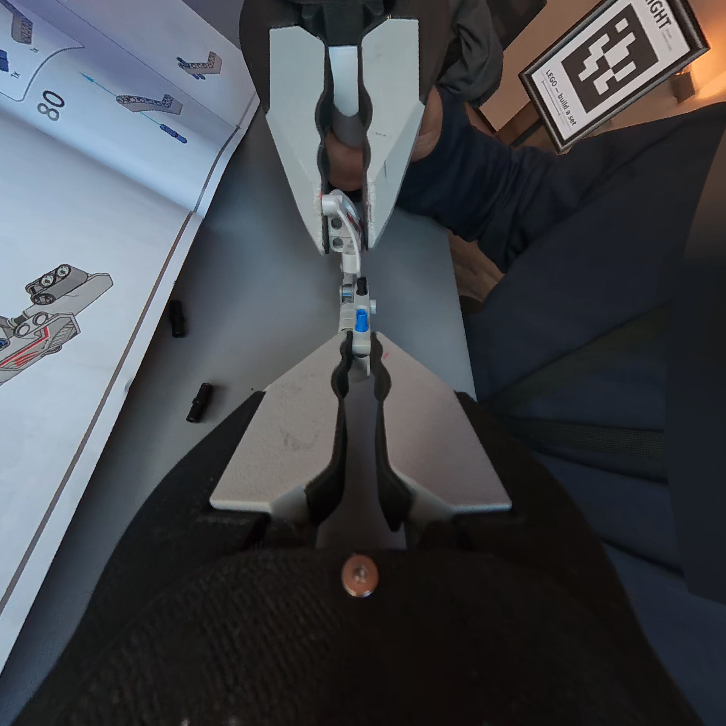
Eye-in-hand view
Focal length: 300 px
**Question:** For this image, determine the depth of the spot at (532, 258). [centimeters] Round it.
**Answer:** 30 cm

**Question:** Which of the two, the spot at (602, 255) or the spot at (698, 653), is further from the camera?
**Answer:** the spot at (602, 255)

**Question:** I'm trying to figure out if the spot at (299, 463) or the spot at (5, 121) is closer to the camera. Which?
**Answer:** the spot at (299, 463)

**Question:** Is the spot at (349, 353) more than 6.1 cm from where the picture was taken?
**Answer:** yes

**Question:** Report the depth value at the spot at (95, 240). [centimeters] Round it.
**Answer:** 11 cm

